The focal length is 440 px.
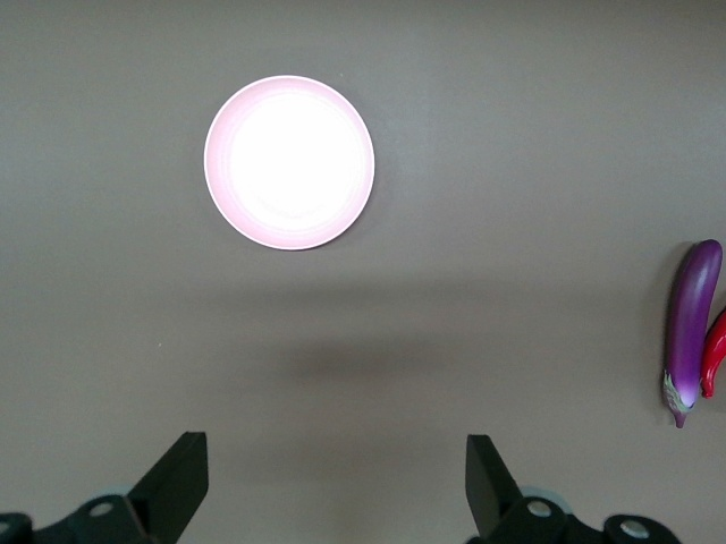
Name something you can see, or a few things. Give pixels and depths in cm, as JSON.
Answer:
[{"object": "eggplant", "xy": [692, 329], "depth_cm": 54.5}, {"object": "pink plate", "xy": [289, 162], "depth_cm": 52.5}]

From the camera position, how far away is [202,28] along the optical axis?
1.650 feet

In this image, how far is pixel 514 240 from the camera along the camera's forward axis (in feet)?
1.804

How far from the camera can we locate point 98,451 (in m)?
0.589

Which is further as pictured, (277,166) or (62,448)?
(62,448)

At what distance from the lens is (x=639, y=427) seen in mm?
597

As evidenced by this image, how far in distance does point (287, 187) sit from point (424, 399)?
326mm

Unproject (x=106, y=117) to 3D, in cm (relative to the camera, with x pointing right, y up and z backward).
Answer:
(-30.9, 19.0, -51.7)

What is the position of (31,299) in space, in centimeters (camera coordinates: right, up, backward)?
(-42.5, -2.9, -55.2)

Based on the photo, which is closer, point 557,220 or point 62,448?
point 557,220

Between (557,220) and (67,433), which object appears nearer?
(557,220)

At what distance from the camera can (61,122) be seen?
517 mm

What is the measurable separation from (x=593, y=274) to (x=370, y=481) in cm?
40.5

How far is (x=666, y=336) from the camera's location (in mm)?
574

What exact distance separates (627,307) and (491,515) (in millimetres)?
543

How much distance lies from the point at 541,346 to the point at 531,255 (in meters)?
0.122

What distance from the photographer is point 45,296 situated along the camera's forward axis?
1.810ft

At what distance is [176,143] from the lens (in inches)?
20.62
